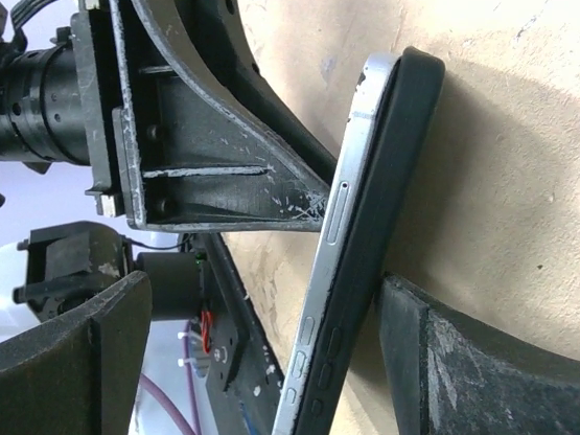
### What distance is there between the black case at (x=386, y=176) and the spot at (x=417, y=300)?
0.036 m.

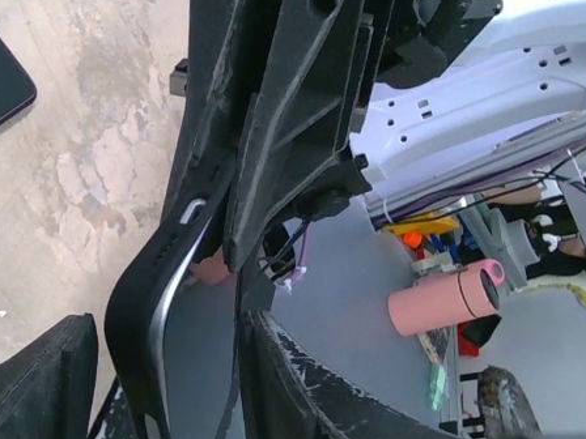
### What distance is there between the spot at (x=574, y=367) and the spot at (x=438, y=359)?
2.011 m.

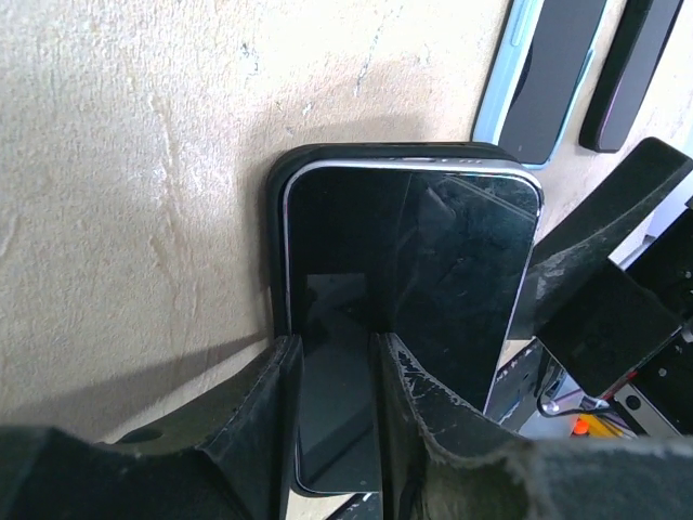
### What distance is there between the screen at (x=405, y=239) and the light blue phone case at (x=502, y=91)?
0.090 m.

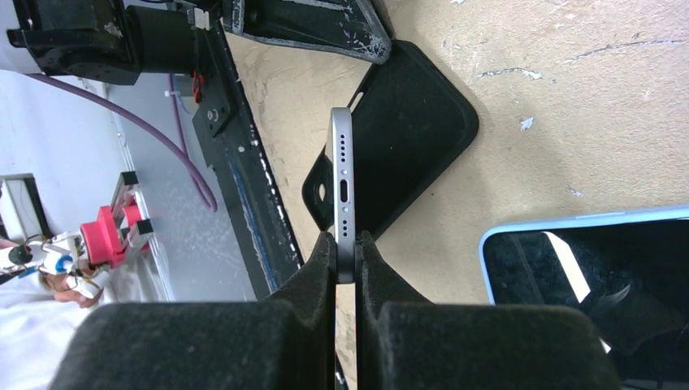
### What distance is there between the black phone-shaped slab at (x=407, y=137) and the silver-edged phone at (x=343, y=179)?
0.089 m.

